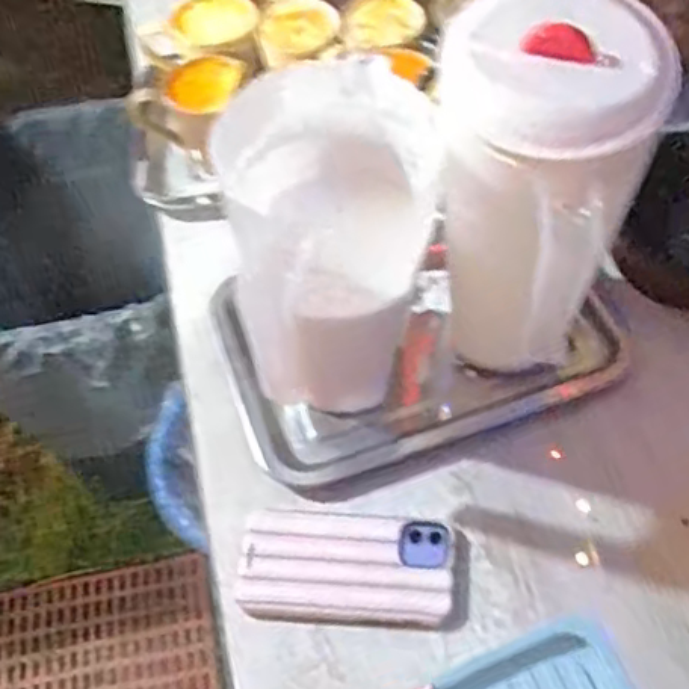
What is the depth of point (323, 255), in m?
0.53
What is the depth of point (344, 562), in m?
0.60
